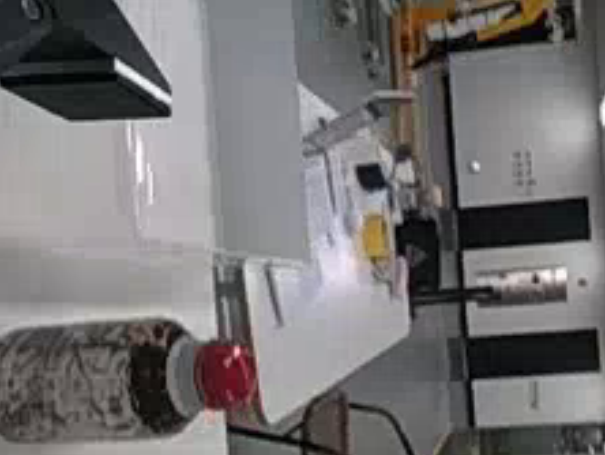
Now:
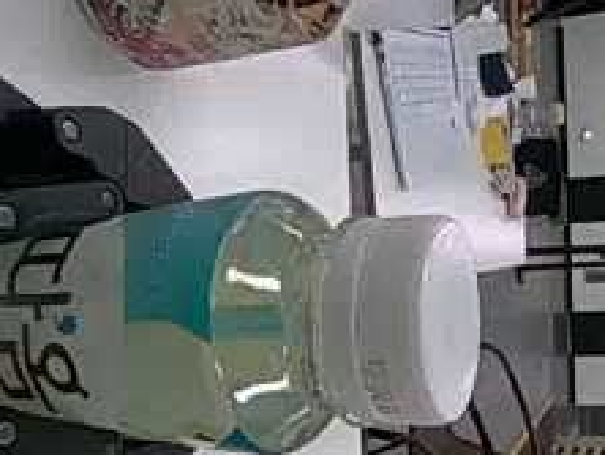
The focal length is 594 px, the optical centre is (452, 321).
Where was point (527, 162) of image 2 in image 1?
[408, 241]
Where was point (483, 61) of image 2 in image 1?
[360, 171]
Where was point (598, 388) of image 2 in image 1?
[495, 410]
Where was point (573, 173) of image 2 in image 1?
[463, 203]
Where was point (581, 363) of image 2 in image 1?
[478, 387]
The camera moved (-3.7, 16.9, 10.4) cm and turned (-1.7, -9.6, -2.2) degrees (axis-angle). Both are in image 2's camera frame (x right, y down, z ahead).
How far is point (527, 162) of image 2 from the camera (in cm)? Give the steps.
Match in image 1: (408, 241)
Lens distortion: small
Without the rotation = (408, 241) rotated by (1.7, 9.6, 2.2) degrees = (511, 223)
Shift in y = 223 - 162 = 61 px
Pixels from centre = 223 - 321 = -98 px
Depth = (focal length * move down - pixels from centre * move ahead) / shift = (594 * 16.9 - (-98) * 10.4) / 61 = (10038.6 - (-1019.2)) / 61 = 11057.8 / 61 = 181.3 cm
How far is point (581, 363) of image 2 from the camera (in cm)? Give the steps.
Match in image 1: (478, 387)
Lens distortion: small
Without the rotation = (478, 387) rotated by (1.7, 9.6, 2.2) degrees = (577, 373)
Shift in y = 373 - 363 = 10 px
Pixels from centre = 373 - 321 = 52 px
Depth = (focal length * move down - pixels from centre * move ahead) / shift = (594 * 16.9 - 52 * 10.4) / 10 = (10038.6 - 540.8) / 10 = 9497.8 / 10 = 949.8 cm
